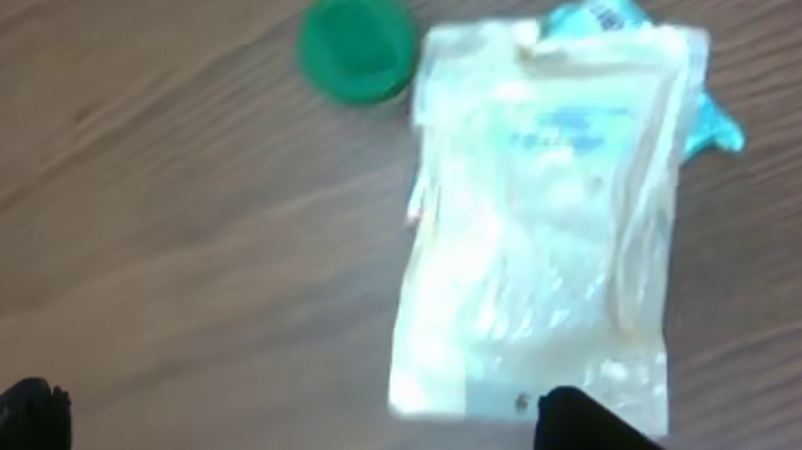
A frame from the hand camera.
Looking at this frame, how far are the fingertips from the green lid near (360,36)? 31.3 cm
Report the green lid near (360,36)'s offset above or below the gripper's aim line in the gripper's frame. down: 3.2 cm
